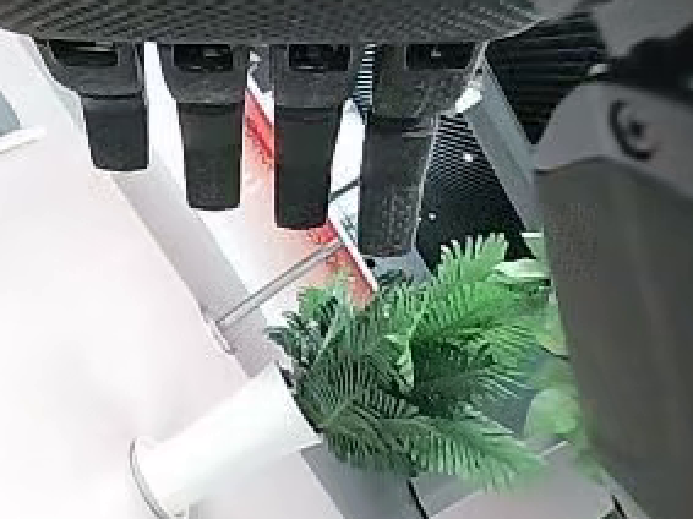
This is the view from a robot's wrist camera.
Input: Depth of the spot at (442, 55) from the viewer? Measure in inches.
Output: 5.2
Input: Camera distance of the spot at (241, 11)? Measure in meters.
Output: 0.074
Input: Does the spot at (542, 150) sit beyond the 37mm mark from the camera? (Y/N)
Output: Y
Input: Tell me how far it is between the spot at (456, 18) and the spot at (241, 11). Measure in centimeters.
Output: 2.1
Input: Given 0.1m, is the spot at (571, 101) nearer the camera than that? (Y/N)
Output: Y
